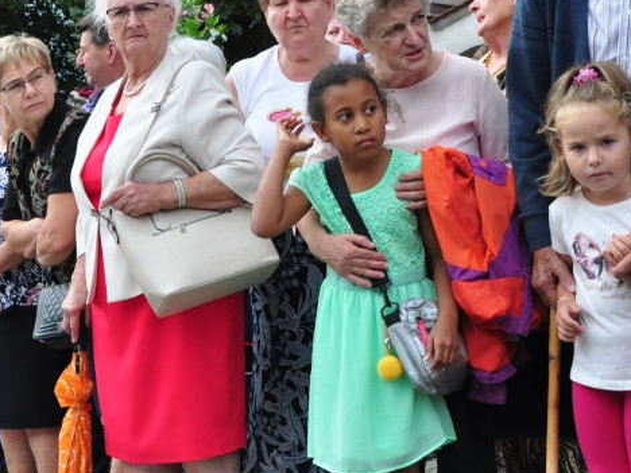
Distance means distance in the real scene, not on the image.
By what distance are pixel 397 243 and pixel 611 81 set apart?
795 millimetres

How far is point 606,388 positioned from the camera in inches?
159

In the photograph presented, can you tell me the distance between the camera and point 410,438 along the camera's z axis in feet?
14.1

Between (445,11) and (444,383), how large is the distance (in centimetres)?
749

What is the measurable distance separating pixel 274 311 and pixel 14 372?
4.16ft

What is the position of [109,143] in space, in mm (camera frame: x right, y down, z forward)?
(-692, -313, 4850)

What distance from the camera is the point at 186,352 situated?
469 cm

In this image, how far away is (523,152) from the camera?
429cm

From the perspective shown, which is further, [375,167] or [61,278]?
[61,278]

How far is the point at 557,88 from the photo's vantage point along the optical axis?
4083 mm

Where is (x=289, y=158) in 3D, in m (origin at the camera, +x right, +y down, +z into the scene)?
(-0.08, -0.23, 4.32)

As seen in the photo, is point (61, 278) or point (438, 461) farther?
point (61, 278)

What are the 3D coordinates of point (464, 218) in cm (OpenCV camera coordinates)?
(43, -5, 424)

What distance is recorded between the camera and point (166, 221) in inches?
181

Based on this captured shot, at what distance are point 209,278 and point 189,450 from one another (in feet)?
1.92

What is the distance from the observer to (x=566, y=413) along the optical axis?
15.2 feet

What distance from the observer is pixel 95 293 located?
15.9 feet

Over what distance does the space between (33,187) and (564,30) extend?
2245mm

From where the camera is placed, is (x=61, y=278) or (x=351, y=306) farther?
(x=61, y=278)

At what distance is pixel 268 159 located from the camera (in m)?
5.14

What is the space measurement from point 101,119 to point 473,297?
152cm
